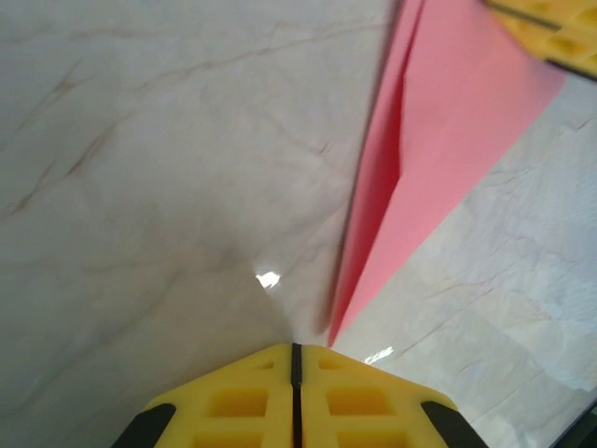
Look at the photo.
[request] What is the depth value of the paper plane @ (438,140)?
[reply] Roughly 106 mm.
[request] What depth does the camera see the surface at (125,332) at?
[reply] The surface at (125,332) sits about 67 mm away.
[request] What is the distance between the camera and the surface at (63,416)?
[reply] Roughly 65 mm.
